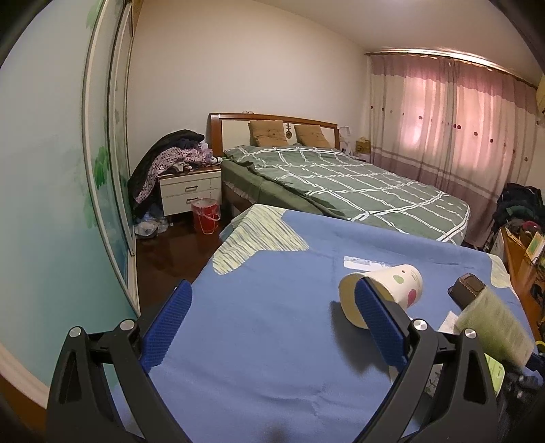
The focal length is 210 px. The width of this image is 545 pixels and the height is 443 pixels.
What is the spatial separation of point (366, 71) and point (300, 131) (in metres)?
1.987

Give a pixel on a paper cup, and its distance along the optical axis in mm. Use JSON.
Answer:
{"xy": [392, 290], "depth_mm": 163}

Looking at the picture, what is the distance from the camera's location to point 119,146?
1231 millimetres

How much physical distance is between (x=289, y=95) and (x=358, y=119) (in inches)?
57.03

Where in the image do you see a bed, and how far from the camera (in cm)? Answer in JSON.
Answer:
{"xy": [341, 184], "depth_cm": 138.4}

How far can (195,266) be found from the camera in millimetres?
1452

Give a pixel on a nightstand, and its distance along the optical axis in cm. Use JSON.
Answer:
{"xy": [191, 191], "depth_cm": 177.5}

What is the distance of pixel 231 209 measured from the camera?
189.5cm

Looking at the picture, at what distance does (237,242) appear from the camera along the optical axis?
0.330 metres

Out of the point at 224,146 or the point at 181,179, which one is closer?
the point at 181,179

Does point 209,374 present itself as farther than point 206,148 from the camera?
No

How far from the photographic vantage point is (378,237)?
335 mm

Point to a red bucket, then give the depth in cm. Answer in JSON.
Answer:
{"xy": [204, 215], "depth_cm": 173.4}

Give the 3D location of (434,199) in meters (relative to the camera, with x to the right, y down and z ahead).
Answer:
(1.358, -0.209, 1.341)

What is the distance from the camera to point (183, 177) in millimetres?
1681

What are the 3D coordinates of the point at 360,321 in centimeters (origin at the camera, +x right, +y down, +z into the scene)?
(9.3, 10.0, 18.8)

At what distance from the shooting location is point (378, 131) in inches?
110.69

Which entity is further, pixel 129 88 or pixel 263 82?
pixel 263 82

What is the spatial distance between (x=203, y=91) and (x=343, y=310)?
228.6 centimetres

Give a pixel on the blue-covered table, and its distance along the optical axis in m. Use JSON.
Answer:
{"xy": [255, 341], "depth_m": 0.181}

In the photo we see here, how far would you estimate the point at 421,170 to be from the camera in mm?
2366

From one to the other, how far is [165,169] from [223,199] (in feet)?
2.063
